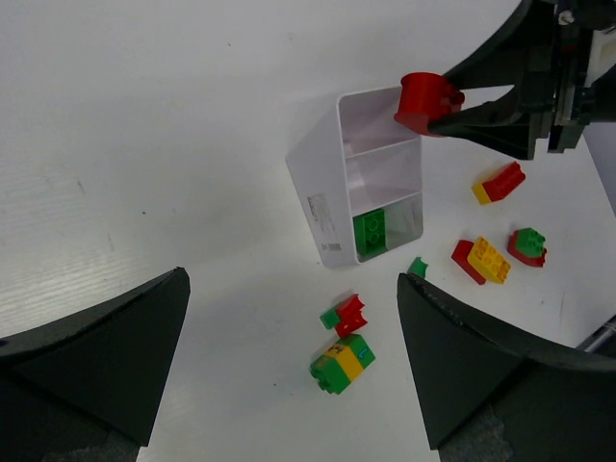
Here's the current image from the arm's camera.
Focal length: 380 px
sideways move to the green brick at (369, 225): 7 centimeters to the right
tool tip to the green brick at (369, 225) along axis: 19 centimeters
the yellow brick at (486, 260) lateral offset from jaws: 24 centimeters to the right
